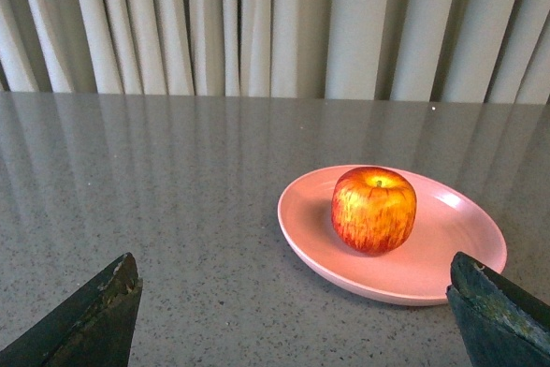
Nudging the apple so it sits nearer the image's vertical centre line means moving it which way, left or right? left
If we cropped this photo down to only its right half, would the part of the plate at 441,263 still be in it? yes
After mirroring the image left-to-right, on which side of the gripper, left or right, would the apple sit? left
